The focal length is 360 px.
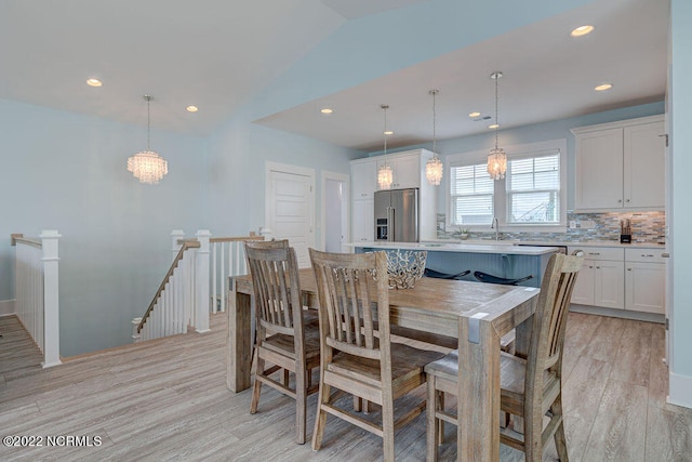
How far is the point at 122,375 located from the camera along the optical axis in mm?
2707

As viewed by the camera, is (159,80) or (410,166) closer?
(159,80)

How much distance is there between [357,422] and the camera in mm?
1707

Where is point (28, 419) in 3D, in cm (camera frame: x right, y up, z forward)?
(-185, -110, 210)

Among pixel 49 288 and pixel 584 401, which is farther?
pixel 49 288

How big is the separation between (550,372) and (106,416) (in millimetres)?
2485

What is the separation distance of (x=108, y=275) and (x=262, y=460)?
15.4 feet

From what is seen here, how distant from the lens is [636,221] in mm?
4637

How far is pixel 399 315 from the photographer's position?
5.49 ft

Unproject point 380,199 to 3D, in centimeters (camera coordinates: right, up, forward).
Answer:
(61, 56, 648)

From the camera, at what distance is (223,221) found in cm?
588

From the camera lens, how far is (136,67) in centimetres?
414

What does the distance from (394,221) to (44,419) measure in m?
5.03

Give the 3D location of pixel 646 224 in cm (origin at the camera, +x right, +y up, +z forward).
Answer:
(380, 8, 457)

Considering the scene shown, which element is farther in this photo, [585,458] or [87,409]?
[87,409]

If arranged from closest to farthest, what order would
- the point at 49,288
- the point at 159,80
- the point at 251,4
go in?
the point at 49,288 < the point at 251,4 < the point at 159,80

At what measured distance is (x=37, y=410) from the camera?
7.22ft

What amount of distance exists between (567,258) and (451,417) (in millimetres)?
852

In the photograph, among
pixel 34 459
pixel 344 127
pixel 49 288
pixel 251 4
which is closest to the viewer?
pixel 34 459

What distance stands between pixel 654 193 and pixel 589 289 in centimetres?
135

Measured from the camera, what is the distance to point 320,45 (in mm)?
4234

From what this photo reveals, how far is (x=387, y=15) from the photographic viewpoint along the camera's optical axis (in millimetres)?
3607

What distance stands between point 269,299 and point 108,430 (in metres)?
1.15
